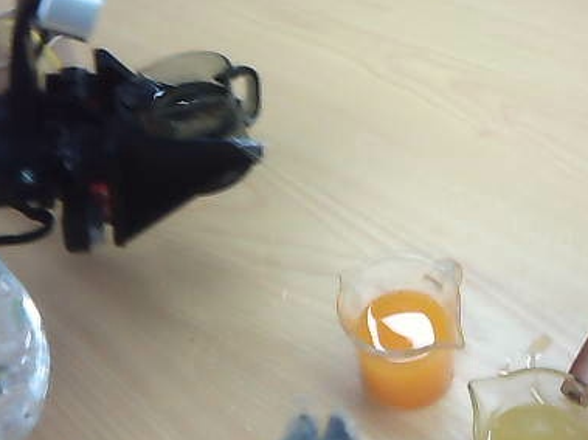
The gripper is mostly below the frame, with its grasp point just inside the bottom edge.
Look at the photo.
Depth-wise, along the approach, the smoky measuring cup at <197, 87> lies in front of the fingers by twenty-eight centimetres.
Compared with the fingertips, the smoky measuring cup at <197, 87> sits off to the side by ten centimetres to the left.
